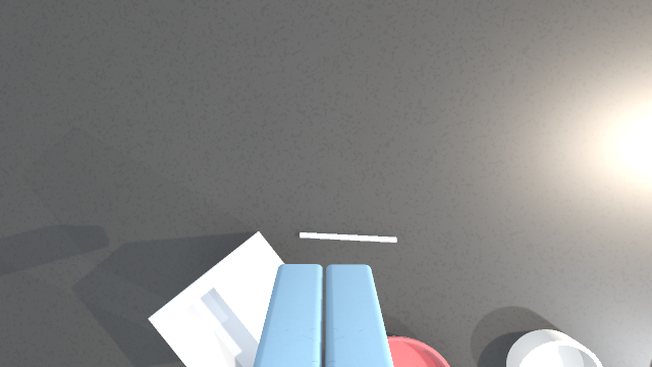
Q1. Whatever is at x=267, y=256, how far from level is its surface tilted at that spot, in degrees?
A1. 90

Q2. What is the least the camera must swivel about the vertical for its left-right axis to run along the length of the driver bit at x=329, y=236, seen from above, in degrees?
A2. 2

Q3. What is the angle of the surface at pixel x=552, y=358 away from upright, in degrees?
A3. 90

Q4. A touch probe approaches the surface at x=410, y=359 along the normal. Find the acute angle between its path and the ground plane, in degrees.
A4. 90

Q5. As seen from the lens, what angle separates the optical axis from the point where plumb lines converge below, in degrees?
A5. 6

